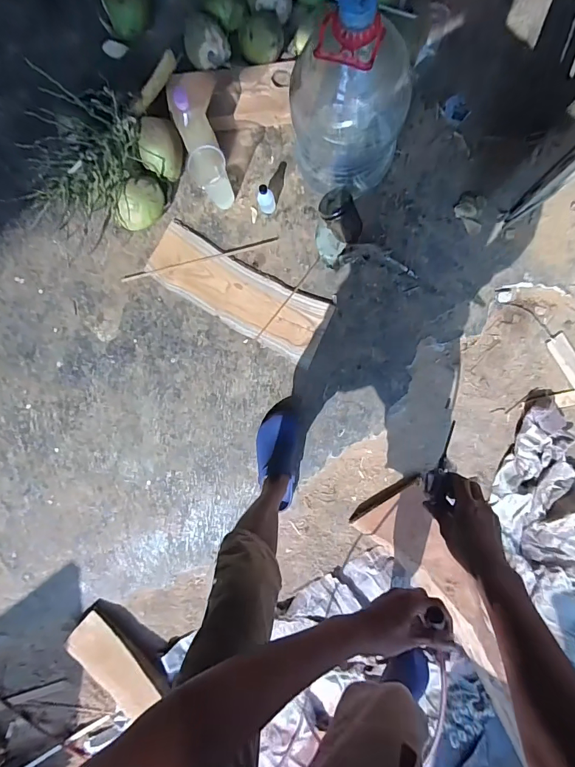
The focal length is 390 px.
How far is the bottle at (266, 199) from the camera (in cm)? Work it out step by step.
Edges: (262, 184), (269, 215)
True span ~ 8.4 cm
Apparent span = sqrt((269 - 262)**2 + (215 - 184)**2) = 32 px
Depth = focal length * true span / apparent span = 390 * 8.4 / 32 = 102.4 cm
